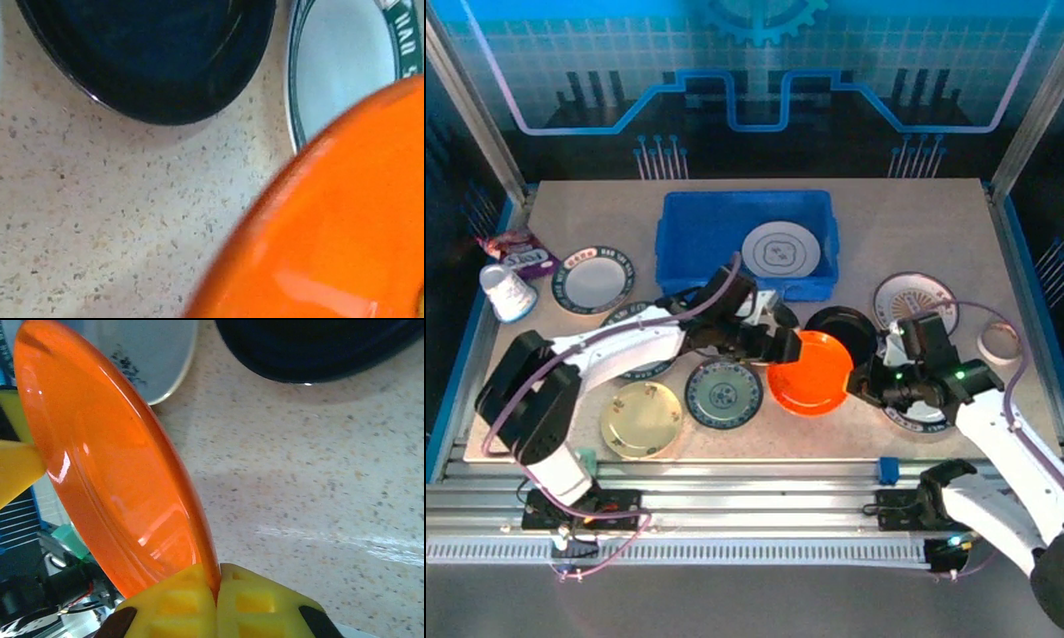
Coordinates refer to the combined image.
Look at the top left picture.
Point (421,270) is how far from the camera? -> About 16.4cm
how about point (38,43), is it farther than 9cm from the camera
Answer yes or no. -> Yes
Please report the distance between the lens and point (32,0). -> About 15.8cm
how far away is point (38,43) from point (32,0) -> About 2.2cm
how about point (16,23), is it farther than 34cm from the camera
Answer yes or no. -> No
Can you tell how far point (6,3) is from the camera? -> About 16.7cm
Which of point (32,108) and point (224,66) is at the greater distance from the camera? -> Point (224,66)
